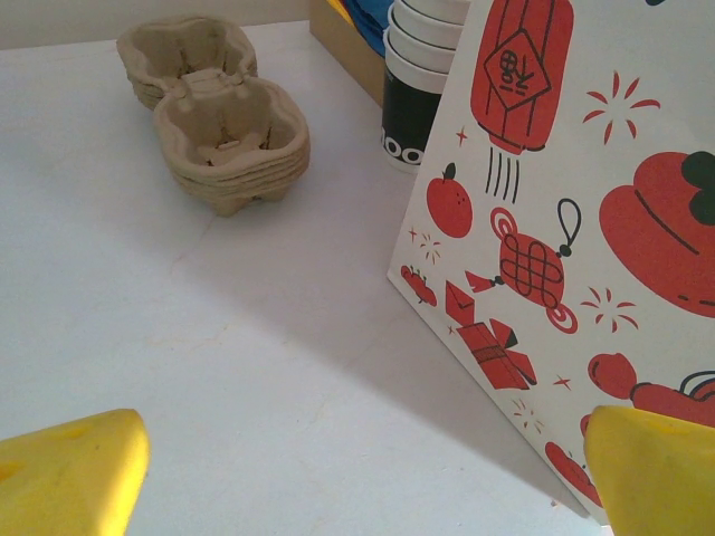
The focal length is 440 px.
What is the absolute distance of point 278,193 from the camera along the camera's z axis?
1.180 feet

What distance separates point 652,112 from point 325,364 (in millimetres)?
228

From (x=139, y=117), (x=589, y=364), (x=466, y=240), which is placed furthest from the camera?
(x=139, y=117)

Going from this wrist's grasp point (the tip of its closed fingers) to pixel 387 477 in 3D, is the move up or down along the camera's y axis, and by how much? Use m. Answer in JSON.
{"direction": "down", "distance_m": 0.090}

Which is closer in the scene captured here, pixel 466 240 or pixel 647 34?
pixel 647 34

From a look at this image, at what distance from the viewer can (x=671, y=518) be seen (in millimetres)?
70

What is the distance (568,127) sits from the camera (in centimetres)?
15.7

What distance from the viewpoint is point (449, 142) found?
217 mm

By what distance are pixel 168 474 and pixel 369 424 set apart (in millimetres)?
120

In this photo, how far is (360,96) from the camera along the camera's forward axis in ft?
1.553

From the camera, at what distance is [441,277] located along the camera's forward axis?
10.73 inches

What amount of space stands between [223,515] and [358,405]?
0.098 metres

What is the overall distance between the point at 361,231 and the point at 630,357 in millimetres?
227

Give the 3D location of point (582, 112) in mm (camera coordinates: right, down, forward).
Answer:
(77, -53, 150)

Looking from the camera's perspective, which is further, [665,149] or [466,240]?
[466,240]

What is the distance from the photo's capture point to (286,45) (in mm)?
519

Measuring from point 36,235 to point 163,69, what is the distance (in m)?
0.186

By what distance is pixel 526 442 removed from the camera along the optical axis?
0.279 metres

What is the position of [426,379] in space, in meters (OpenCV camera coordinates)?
(0.046, 0.076, 0.297)

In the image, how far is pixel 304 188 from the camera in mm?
388

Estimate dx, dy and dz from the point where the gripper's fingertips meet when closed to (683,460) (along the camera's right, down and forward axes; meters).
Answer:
(0.049, -0.005, -0.026)

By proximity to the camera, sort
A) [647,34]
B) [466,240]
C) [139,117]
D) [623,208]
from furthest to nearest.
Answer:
[139,117] > [466,240] > [623,208] > [647,34]

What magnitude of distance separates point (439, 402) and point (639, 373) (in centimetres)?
13.5

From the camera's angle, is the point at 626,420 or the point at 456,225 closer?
the point at 626,420

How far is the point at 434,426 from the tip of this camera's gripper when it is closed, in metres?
0.203

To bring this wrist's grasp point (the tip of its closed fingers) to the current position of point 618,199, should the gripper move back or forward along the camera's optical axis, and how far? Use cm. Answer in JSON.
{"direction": "forward", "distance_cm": 5.8}

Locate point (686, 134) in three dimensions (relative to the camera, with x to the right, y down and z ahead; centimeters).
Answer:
(9.5, -3.9, 12.6)
